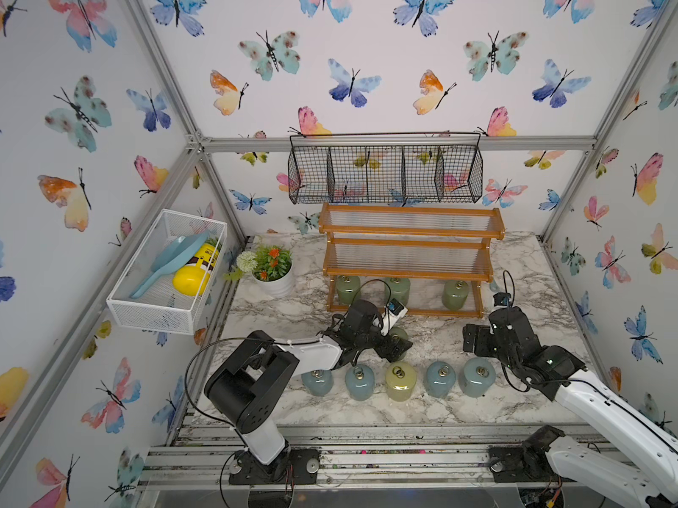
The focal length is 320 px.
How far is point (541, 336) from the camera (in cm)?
98.1
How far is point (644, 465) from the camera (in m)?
0.442
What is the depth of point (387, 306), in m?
0.785
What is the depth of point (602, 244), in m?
0.953
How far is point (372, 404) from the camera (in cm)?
85.1
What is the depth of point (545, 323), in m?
1.003
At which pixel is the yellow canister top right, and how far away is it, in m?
(401, 378), 0.801 m
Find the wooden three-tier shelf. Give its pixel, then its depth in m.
(437, 260), 1.165 m
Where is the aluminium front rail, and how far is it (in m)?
(404, 456), 0.774 m
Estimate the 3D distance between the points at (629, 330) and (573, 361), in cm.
46.4
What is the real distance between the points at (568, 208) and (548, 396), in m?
0.813
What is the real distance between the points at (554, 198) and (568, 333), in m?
0.477
